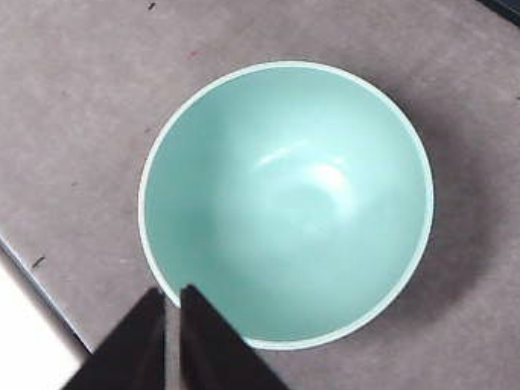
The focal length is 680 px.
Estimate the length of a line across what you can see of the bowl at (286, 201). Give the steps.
Physical size ≈ 12.0 cm
Edge pixels: (160, 133), (415, 271)
Size in pixels = √((415 - 160)² + (271 - 133)²) = 290 px
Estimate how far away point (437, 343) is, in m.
0.292
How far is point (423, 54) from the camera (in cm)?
33.5
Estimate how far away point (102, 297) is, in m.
0.348
